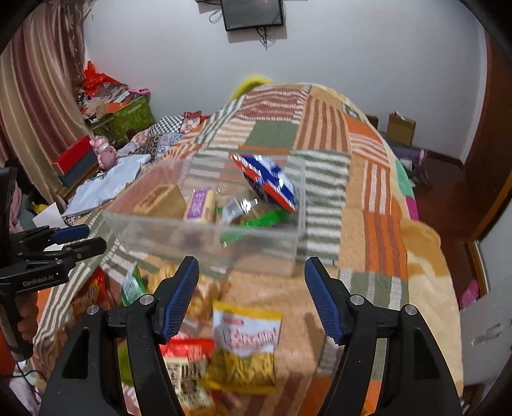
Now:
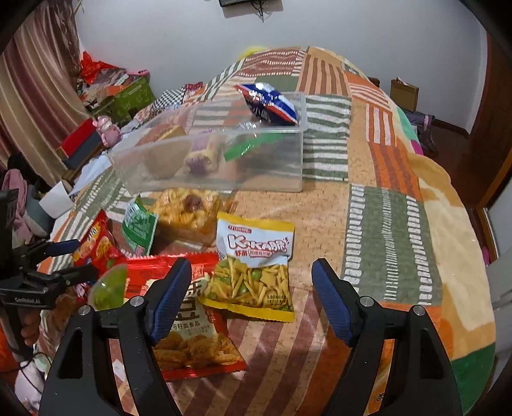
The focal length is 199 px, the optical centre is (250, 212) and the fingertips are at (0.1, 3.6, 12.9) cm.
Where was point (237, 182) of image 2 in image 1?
[231, 259]
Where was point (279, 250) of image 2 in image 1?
[267, 341]
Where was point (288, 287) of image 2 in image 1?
[272, 370]
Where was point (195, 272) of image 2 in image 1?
[194, 353]
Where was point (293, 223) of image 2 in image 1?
[281, 311]
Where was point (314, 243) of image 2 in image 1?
[299, 330]
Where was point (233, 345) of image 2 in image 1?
[227, 410]
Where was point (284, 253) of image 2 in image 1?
[272, 342]
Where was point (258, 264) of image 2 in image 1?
[248, 353]
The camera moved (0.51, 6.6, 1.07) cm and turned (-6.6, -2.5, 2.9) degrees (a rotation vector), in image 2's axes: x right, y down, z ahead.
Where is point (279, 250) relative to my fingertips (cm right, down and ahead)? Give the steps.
Same point in image 1: (267, 341)
Lens distortion: too large to triangulate
Depth ≈ 14.9 cm
Right of the camera = (x - centre x) × depth / focal length = (279 - 250) × 14.9 / 199 = 2.2 cm
Down from the camera = (y - centre y) × depth / focal length = (250 - 212) × 14.9 / 199 = 2.8 cm
Offset = (right, down, depth) - fingertips = (2.2, 2.8, 14.9) - (0.1, 3.6, 12.9) = (2.1, -0.8, 2.0) cm
Between the fingers? no
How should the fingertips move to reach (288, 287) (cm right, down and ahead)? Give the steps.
Same point in image 1: (272, 370)
Lens distortion: too large to triangulate
Depth ≈ 13.3 cm
Right of the camera ≈ 2.7 cm
Down from the camera ≈ 5.3 cm
Offset = (right, down, depth) - fingertips = (2.7, 5.3, 13.3) - (0.1, 3.6, 12.9) = (2.6, 1.7, 0.4) cm
Between the fingers? maybe
